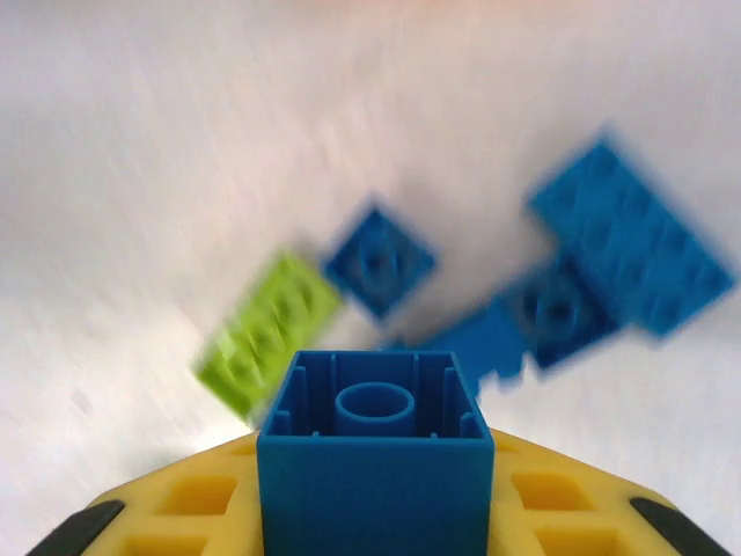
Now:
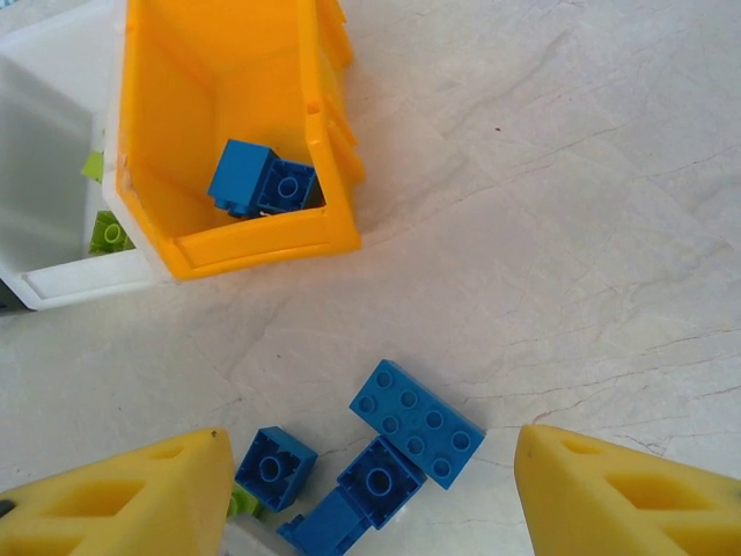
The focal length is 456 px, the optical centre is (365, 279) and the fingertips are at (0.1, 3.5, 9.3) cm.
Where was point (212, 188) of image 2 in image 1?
out of view
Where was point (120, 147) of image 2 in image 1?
out of view
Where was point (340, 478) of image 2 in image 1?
[497, 300]
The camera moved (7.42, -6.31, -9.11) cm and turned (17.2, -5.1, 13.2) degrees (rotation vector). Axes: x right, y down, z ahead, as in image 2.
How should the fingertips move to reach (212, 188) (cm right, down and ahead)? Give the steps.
Same point in image 1: out of view, so can't triangulate
Depth by eye ~ 27.9 cm
Right of the camera = (x - centre x) * depth / focal length = (212 - 365) * 27.9 / 456 = -9.4 cm
Down from the camera = (y - centre y) * depth / focal length = (188 - 279) * 27.9 / 456 = -5.6 cm
From the fingertips = (right, down, depth) - fingertips = (-9.4, -5.6, 27.9) - (0.1, 3.5, 9.3) = (-9.5, -9.1, 18.6) cm
Between the fingers? no
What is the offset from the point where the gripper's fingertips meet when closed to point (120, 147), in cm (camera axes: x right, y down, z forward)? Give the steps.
Same point in image 1: out of view, so can't triangulate
Depth by eye ~ 24.9 cm
Right of the camera ~ -13.5 cm
Down from the camera ~ -7.3 cm
From the fingertips = (right, down, depth) - fingertips = (-13.5, -7.3, 24.9) - (0.1, 3.5, 9.3) = (-13.6, -10.8, 15.6) cm
Between the fingers? no
